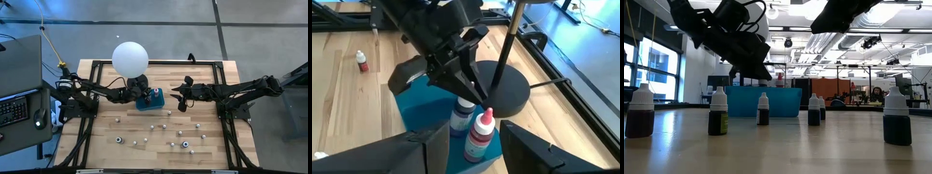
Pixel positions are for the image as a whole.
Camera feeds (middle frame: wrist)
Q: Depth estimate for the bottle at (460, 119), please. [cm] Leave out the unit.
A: 31.9
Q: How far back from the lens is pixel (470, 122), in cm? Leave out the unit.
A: 34.4
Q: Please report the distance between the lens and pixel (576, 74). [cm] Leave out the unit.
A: 200.5
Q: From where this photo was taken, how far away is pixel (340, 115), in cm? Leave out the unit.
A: 35.1
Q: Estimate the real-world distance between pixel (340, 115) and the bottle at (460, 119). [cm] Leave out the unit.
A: 22.6
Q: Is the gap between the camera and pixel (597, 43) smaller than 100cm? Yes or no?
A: no
